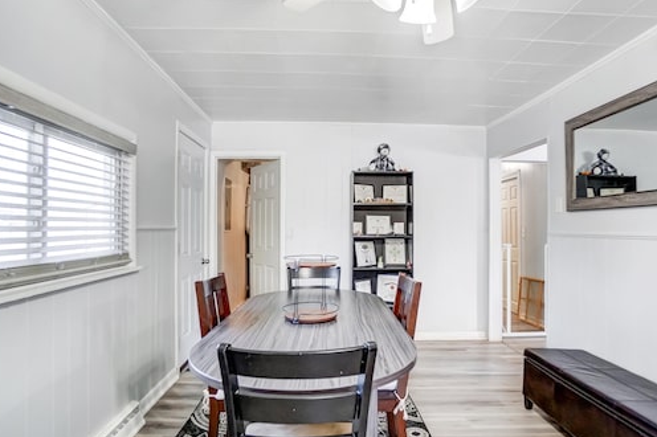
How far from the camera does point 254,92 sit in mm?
3145

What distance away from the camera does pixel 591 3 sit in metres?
1.85

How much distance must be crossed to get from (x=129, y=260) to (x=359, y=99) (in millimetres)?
2239

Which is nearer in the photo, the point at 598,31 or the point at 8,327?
the point at 8,327

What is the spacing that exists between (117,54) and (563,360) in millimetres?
3245

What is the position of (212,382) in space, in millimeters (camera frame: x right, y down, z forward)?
(-353, 501, 1102)

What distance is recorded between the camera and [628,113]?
2231mm

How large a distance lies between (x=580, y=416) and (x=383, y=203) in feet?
7.75

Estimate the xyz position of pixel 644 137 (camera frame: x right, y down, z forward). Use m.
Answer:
(1.88, -0.48, 2.14)

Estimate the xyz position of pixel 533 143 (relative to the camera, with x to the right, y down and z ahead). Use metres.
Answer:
(1.85, -0.67, 3.27)

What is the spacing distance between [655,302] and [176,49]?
10.7 ft

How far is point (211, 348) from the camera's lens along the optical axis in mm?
1357

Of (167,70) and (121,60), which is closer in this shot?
(121,60)

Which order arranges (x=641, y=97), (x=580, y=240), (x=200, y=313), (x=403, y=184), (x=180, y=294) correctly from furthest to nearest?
(x=403, y=184) > (x=180, y=294) > (x=580, y=240) > (x=641, y=97) > (x=200, y=313)

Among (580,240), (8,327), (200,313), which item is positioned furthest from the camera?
(580,240)

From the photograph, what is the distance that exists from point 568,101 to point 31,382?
3.63 metres

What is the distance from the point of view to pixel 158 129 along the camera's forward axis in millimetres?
2728

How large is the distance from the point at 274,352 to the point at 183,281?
2.53 meters

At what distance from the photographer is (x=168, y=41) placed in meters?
2.33

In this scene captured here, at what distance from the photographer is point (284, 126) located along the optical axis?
3999mm

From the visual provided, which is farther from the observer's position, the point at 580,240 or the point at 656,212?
the point at 580,240

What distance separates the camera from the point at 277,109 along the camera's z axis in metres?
3.59

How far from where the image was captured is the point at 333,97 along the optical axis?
3240 mm
